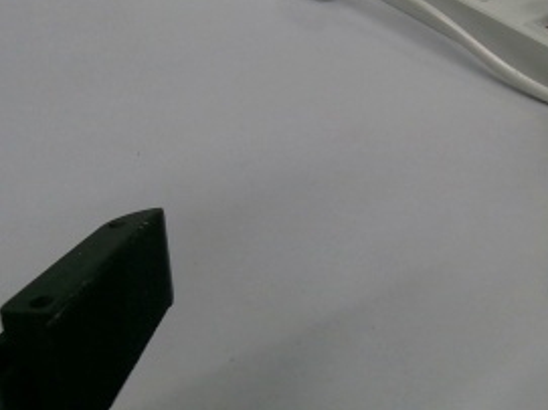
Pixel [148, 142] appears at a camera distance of 20.8 cm.
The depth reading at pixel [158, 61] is 25.0 cm.
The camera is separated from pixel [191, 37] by 26.7 cm.
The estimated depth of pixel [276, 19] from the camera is 28.3 cm.
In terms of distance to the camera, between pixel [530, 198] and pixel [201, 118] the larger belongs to pixel [201, 118].
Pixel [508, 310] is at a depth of 15.3 cm.
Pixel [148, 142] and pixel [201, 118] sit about 2.8 cm from each other.
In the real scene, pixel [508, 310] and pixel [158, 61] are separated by 21.4 cm, point to point.
